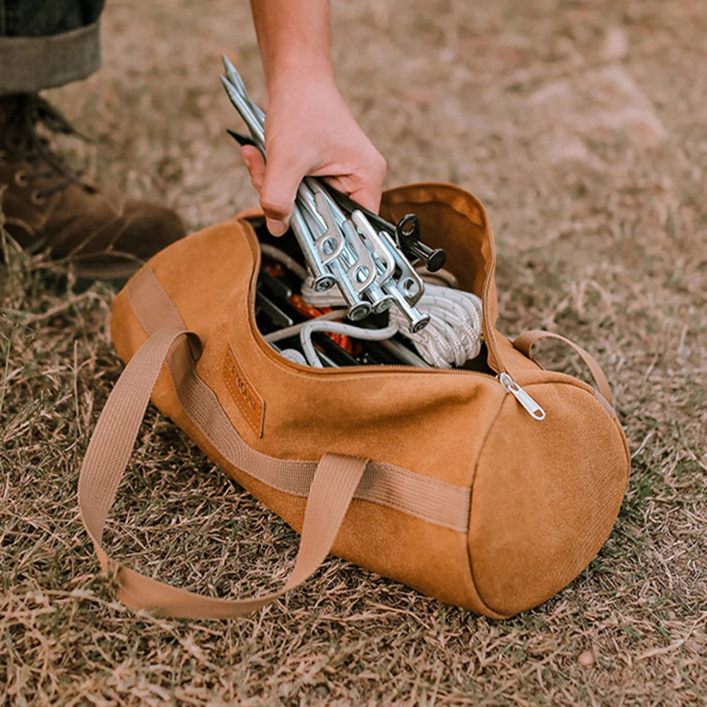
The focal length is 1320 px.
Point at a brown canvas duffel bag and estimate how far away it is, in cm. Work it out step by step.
Position in the image: (367, 447)
Edge pixels: (121, 354), (617, 502)
Apparent span = sqrt((617 - 121)^2 + (502 - 354)^2) = 518 px
Actual span ≈ 39.0 cm
Depth = focal length * actual span / apparent span = 1320 * 39.0 / 518 = 99.4 cm
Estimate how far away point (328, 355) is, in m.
1.123
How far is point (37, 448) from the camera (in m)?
1.118
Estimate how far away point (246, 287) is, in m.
1.089
